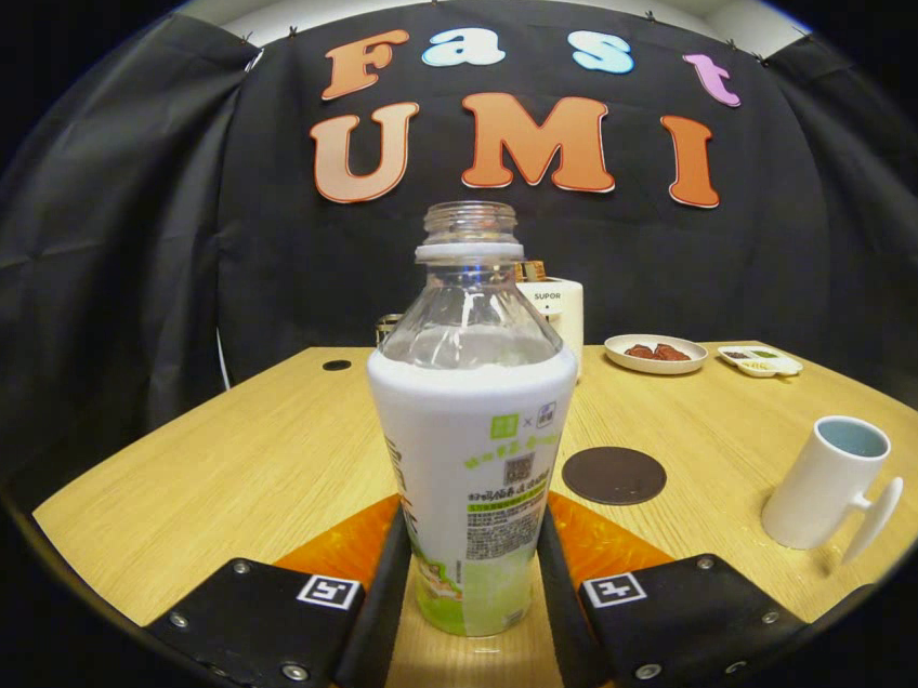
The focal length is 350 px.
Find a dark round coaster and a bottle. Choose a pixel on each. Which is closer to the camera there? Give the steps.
Dark round coaster: pixel (618, 476), depth ≈ 26.8 cm
Bottle: pixel (473, 362), depth ≈ 8.1 cm
Depths: 8.1 < 26.8
Closer to the camera: bottle
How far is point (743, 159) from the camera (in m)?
0.632
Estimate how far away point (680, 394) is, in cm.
42.9
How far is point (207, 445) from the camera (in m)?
0.292
